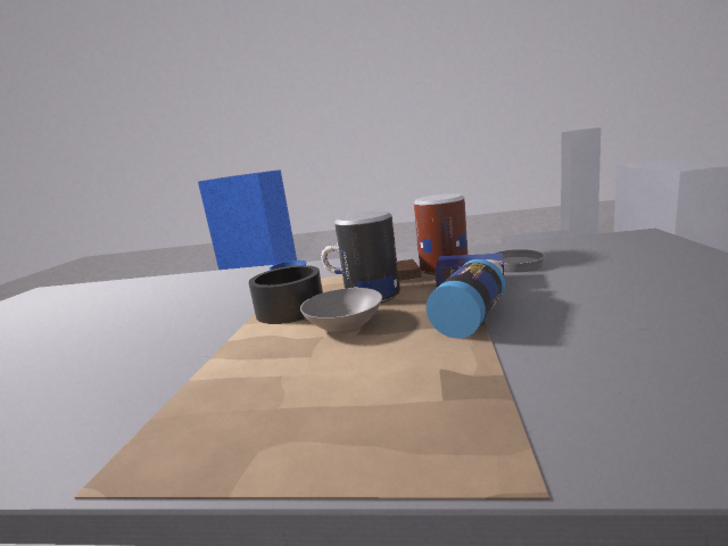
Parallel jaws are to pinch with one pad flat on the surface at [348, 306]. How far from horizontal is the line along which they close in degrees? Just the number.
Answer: 46
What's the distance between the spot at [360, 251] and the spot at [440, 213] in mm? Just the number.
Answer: 145
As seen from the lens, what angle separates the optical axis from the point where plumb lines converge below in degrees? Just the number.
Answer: 74
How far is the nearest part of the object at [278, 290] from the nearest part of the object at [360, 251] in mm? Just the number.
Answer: 29
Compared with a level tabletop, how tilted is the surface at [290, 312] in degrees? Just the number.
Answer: 90
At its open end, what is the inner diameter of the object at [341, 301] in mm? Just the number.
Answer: 90
